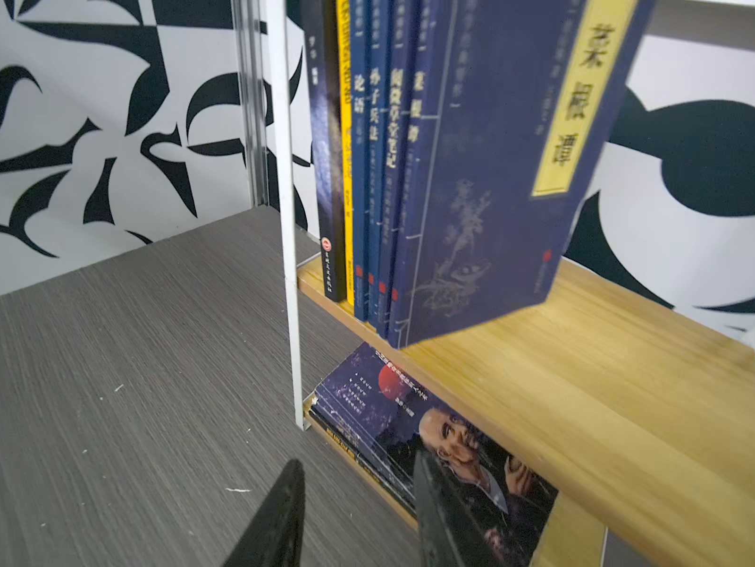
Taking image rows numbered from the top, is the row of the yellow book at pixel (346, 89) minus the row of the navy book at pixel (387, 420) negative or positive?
negative
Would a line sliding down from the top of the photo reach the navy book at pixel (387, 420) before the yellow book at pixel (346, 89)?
no
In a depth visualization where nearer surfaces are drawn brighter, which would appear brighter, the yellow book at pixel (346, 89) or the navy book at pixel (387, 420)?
the yellow book
